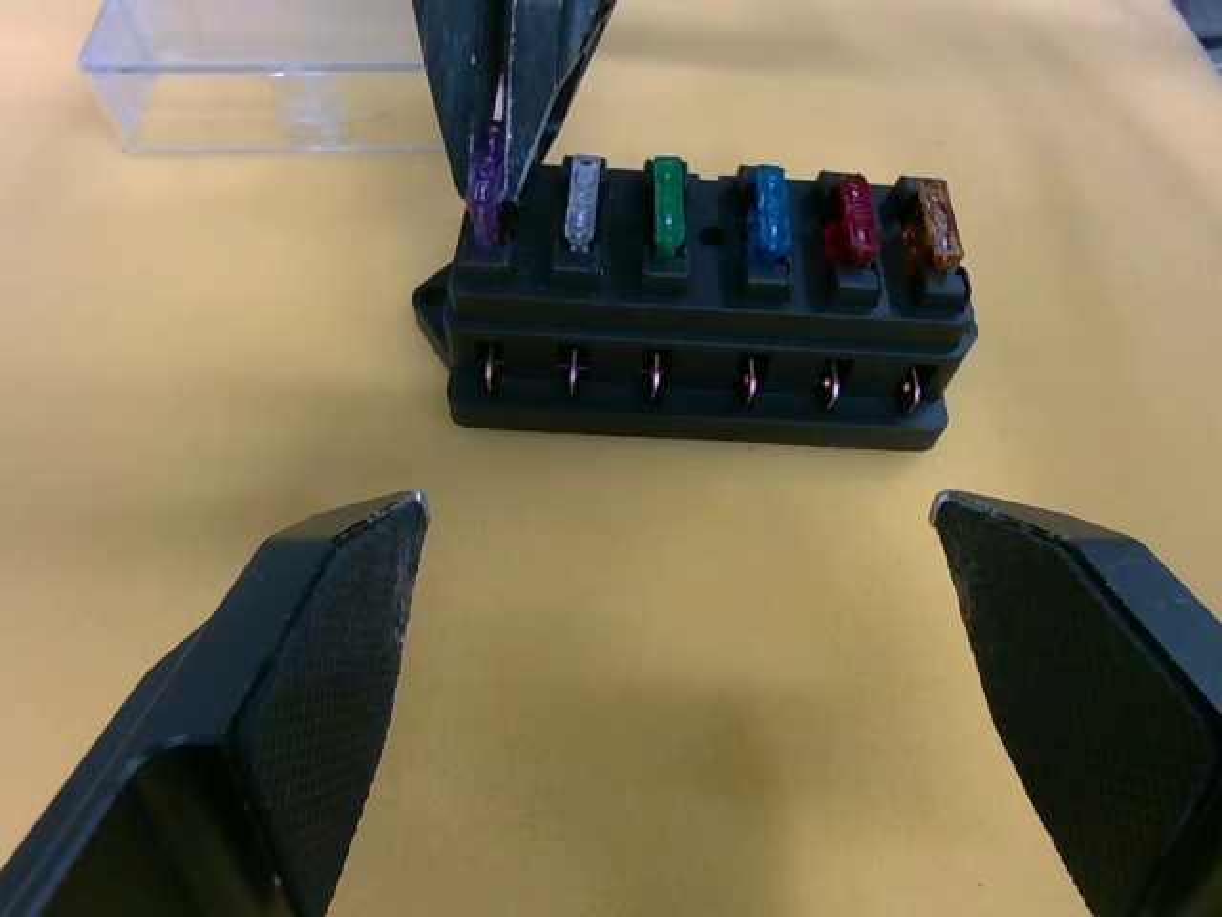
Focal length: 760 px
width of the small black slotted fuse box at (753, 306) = 1.9 in
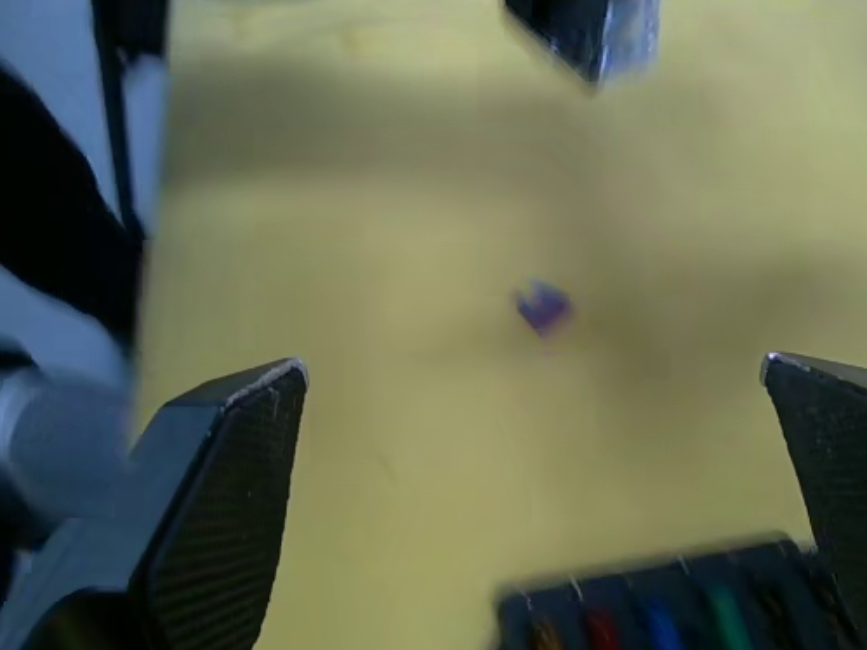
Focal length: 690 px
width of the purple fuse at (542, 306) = 0.6 in
